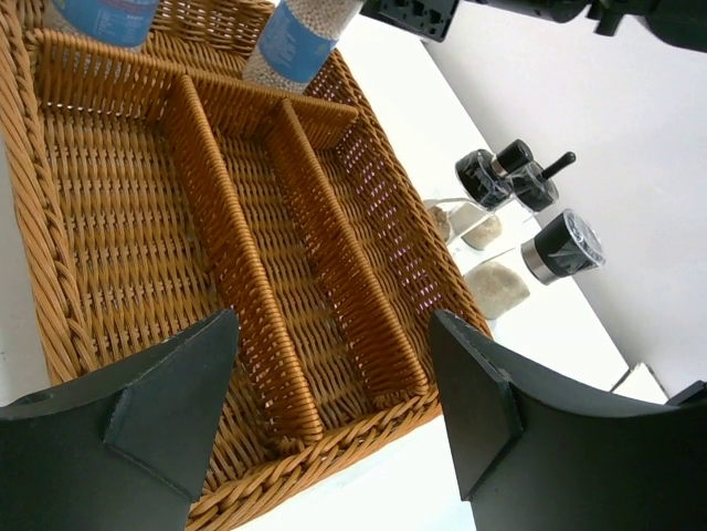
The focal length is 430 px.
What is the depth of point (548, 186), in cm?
48.2
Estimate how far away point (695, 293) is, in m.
0.635
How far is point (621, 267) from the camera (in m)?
0.699
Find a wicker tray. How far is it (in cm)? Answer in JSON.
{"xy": [150, 229], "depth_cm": 27.6}
